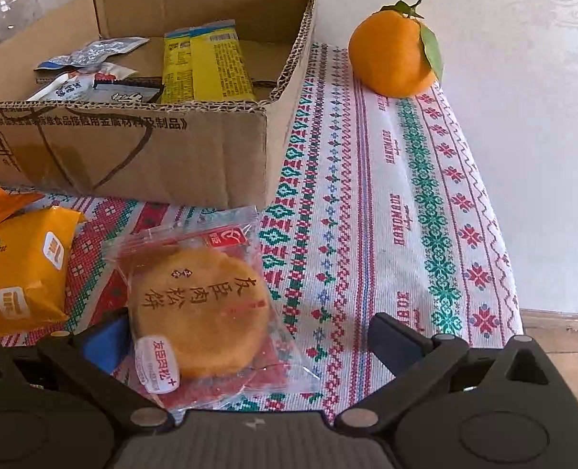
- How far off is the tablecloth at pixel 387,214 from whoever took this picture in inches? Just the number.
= 7.9
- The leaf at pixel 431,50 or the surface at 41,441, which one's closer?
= surface at 41,441
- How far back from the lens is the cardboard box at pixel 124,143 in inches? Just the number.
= 5.7
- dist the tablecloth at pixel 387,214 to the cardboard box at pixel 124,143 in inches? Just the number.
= 5.7
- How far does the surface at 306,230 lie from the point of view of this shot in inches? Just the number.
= 7.4
